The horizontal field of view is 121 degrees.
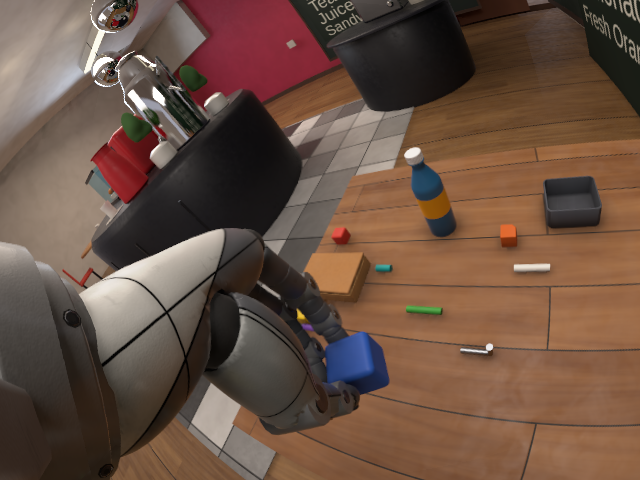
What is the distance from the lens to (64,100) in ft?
15.285

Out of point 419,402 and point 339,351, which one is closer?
point 339,351

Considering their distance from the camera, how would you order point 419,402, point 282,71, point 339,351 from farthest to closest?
point 282,71 > point 419,402 > point 339,351

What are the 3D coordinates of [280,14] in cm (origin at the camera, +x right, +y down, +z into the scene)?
(-79.7, -454.7, 490.6)

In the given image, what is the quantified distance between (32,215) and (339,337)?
7.705 metres

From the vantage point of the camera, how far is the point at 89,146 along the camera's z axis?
18.264 feet

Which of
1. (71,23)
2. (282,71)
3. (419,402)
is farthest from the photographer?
(282,71)

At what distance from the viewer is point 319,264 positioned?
2.030 feet

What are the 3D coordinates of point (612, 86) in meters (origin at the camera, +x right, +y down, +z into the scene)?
(2.294, -1.204, 1.353)

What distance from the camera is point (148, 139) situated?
94.01 inches

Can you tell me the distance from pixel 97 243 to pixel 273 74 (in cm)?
564.9

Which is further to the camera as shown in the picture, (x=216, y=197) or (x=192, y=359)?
(x=216, y=197)

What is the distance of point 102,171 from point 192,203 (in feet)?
2.681

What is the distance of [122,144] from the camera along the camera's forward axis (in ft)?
7.218

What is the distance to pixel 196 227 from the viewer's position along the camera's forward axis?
2236 mm

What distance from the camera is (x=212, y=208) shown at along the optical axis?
7.390 feet

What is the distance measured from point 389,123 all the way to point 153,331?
296.7cm

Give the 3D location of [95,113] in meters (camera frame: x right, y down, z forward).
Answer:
(-5.551, -3.128, 5.599)

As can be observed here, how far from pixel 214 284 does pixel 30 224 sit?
7.705 meters

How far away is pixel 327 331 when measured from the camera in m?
0.182

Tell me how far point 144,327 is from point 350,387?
12.9 centimetres

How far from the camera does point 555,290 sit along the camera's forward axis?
1.139 feet

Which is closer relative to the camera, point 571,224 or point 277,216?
point 571,224
